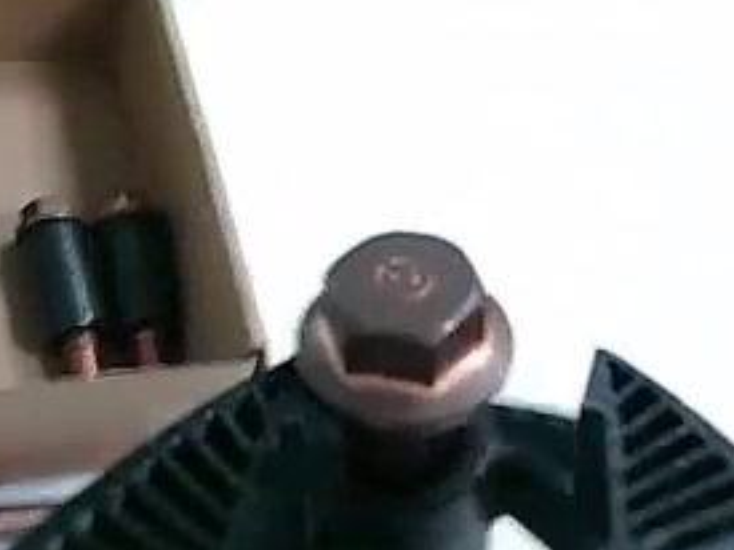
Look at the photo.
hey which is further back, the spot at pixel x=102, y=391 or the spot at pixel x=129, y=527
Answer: The spot at pixel x=102, y=391
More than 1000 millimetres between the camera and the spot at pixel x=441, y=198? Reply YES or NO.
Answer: NO
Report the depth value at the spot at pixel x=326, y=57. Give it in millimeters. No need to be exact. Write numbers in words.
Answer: Four hundred thirty-four millimetres
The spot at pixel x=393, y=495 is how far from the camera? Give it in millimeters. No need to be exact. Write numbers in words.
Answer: One hundred thirty-three millimetres
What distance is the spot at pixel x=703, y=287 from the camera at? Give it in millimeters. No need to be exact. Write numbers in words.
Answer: Four hundred seventeen millimetres
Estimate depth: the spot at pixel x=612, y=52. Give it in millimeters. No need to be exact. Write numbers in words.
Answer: Four hundred seventy-eight millimetres
